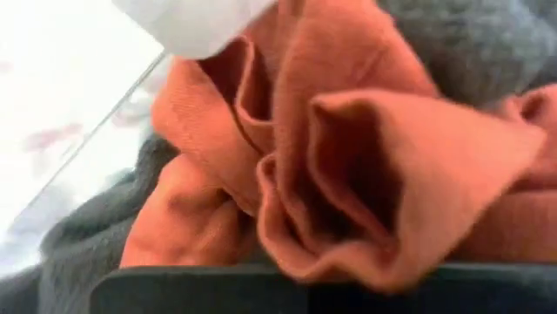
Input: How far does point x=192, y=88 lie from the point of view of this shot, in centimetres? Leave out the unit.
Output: 10
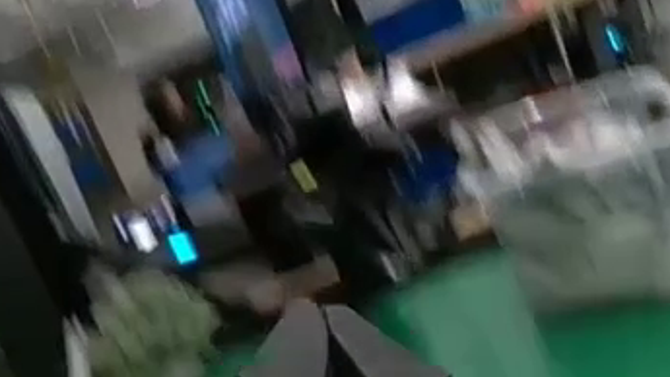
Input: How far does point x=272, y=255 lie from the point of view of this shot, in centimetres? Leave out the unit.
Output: 118
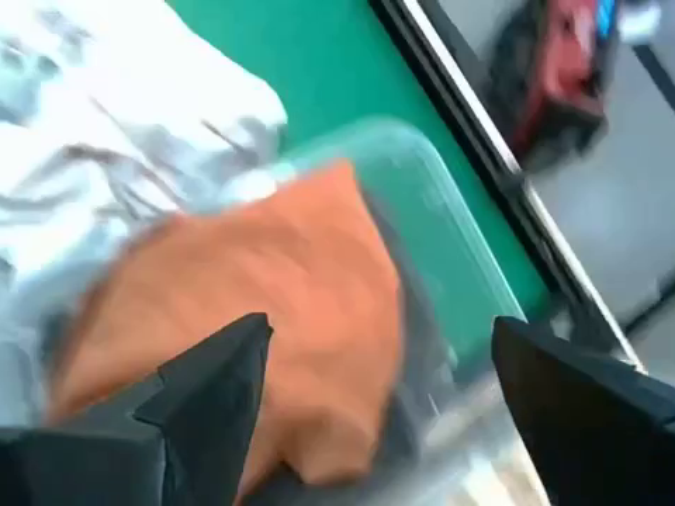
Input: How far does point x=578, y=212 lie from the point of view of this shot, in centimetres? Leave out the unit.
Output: 145
